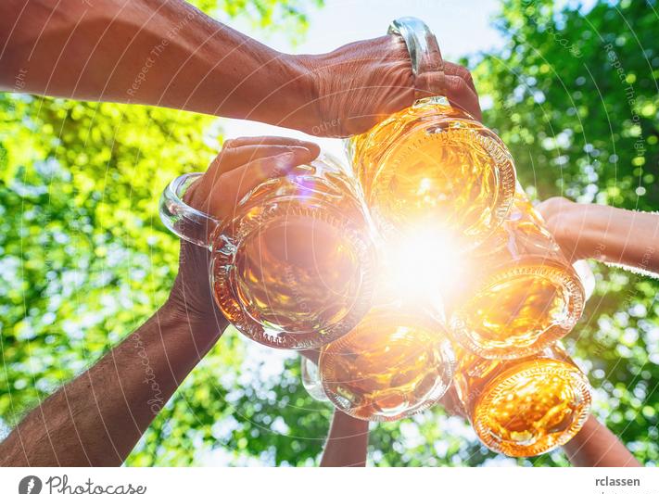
Depth estimate for the glass beer mug at [433, 158], please.
a) 796 mm
b) 457 mm
Answer: b
Guess how far the spot at pixel [211, 57] is from the lens.
a) 463 mm
b) 312 mm
Answer: a
How far would I have to move to get from the glass beer mug at [433, 158] to the spot at pixel [211, 57] in a straight line?
a) 96 mm
b) 32 mm
c) 166 mm
d) 56 mm
Answer: c
please estimate depth for the spot at pixel [342, 228]
a) 233 mm
b) 432 mm
Answer: b
what depth is the spot at pixel [271, 82] at
a) 46 mm
b) 100 mm
c) 218 mm
d) 476 mm
Answer: d
Please give distance of the spot at pixel [50, 72] from the spot at pixel [271, 82].
a) 149 mm
b) 288 mm
Answer: a
How far off is the spot at pixel [50, 72] from whoever took this picture?
a) 464 mm
b) 218 mm
Answer: a
